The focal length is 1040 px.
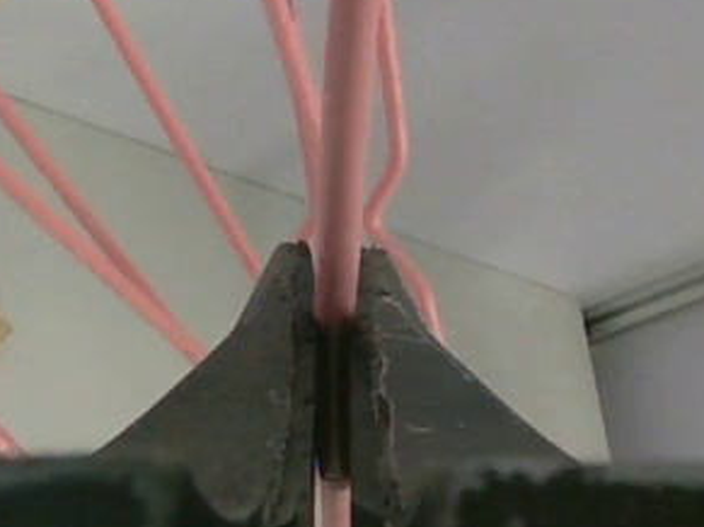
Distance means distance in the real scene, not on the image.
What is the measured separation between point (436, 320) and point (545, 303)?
17.4 cm

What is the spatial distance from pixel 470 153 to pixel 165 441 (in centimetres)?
69.3

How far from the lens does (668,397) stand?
100.9 cm

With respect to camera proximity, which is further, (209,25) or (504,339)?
(504,339)

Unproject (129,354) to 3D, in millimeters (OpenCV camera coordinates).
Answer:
(-136, 54, 645)

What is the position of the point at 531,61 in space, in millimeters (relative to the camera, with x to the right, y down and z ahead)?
(115, -130, 657)

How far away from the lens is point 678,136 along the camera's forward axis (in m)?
0.759

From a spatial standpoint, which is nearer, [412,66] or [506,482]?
[506,482]

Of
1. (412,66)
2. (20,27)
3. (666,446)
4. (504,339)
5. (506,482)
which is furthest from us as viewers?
(666,446)

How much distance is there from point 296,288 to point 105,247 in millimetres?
538

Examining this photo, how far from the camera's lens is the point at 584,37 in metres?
0.635

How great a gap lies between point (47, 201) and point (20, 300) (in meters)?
0.061

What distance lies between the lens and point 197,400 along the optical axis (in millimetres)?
92

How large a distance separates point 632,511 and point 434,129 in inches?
27.52

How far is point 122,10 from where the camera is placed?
0.578 m

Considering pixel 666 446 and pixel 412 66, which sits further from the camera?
pixel 666 446

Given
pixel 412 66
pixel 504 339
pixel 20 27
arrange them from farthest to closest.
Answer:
pixel 504 339
pixel 412 66
pixel 20 27

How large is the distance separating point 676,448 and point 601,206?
0.274m

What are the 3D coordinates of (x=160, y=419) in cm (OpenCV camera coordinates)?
(-1.6, 1.3, 8.8)

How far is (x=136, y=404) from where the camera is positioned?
2.089ft

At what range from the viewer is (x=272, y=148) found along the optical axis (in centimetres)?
73.1

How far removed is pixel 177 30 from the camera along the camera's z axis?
598 millimetres

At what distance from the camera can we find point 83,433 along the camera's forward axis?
23.86 inches
